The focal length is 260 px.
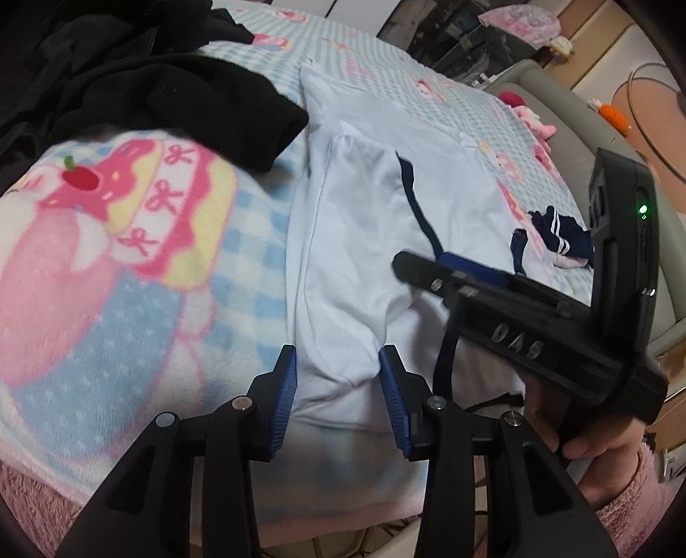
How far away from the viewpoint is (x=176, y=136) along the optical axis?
13.2 centimetres

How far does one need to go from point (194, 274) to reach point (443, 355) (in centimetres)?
13.7

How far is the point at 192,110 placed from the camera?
0.422ft

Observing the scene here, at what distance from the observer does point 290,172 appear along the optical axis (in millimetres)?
171

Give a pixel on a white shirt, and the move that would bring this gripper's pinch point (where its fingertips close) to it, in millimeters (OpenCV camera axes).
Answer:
(356, 240), offset (10, -58, 7)

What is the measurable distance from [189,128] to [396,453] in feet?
0.749

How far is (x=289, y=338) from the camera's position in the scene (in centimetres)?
11.5

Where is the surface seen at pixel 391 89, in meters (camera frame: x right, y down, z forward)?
(0.122, -0.432, 0.457)

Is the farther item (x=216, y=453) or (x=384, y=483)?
(x=384, y=483)

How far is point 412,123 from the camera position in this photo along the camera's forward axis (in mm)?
340

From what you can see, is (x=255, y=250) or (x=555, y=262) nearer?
(x=255, y=250)

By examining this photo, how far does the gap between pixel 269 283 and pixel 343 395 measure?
0.208ft

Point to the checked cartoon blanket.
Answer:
(107, 279)

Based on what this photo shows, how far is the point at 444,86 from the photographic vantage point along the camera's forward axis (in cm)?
77.5

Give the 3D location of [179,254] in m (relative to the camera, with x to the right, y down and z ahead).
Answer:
(-0.072, -0.014, 0.105)

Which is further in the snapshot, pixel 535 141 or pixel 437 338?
pixel 535 141

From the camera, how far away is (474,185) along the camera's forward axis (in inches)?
12.71

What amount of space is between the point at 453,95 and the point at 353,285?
3.351 ft

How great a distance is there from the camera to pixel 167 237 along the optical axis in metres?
0.105
